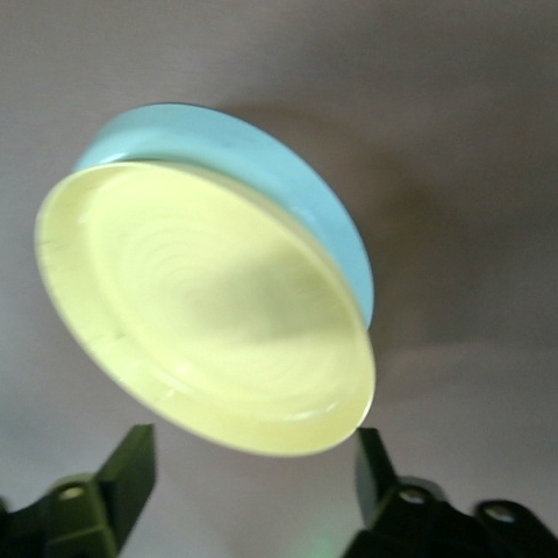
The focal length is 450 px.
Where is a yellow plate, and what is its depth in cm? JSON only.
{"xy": [195, 291], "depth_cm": 24.3}
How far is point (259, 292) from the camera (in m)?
0.225
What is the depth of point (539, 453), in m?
0.241
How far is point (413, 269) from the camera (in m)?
0.205
